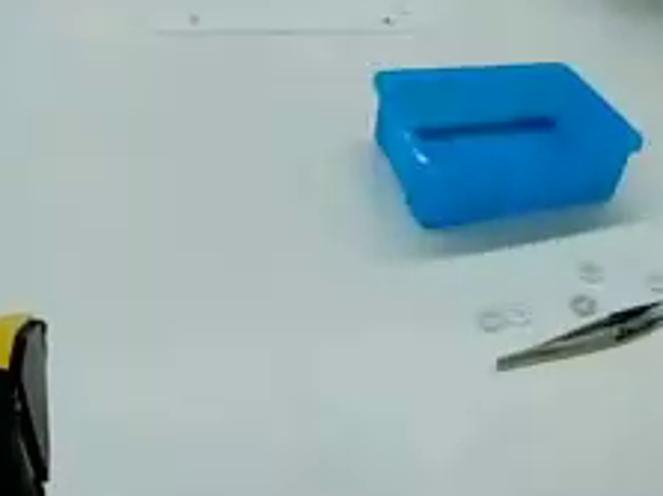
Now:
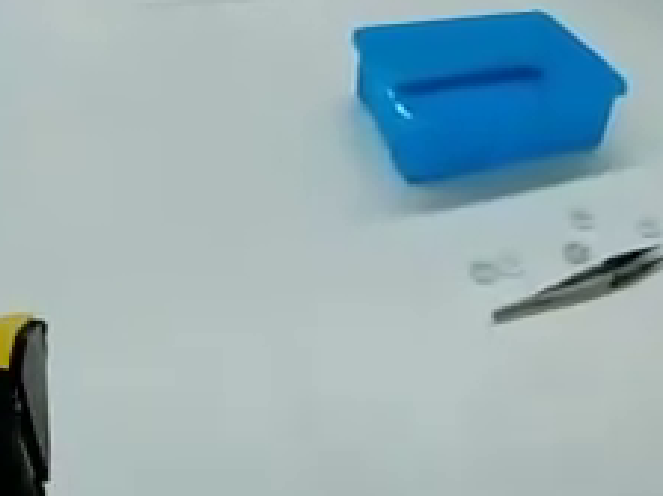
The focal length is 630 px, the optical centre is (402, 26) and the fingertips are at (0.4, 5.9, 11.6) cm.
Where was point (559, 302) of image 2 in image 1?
[564, 353]
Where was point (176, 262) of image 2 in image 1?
[186, 290]
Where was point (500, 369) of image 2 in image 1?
[504, 417]
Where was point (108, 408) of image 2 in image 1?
[111, 424]
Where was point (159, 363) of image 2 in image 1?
[162, 386]
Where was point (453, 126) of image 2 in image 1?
[468, 173]
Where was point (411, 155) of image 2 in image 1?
[426, 200]
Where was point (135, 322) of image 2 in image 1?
[141, 343]
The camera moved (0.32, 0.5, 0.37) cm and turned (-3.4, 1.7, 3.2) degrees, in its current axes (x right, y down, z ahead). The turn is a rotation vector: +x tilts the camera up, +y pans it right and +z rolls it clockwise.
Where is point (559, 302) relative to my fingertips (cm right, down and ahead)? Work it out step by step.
Same point in image 1: (564, 353)
Lens distortion: too large to triangulate
Estimated depth: about 30.9 cm
Right of the camera: about 8.4 cm
Down from the camera: about 14.9 cm
Offset = (right, down, depth) - fingertips = (8.4, 14.9, 30.9) - (0.4, 5.9, 11.6) = (8.0, 9.0, 19.3) cm
Would closing now pinch that exact spot? no
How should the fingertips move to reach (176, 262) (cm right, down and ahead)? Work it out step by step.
Same point in image 1: (186, 290)
Lens distortion: too large to triangulate
Estimated depth: about 30.8 cm
Right of the camera: about -12.2 cm
Down from the camera: about 12.8 cm
Offset = (right, down, depth) - fingertips = (-12.2, 12.8, 30.8) - (0.4, 5.9, 11.6) = (-12.6, 6.9, 19.2) cm
Would closing now pinch that exact spot? no
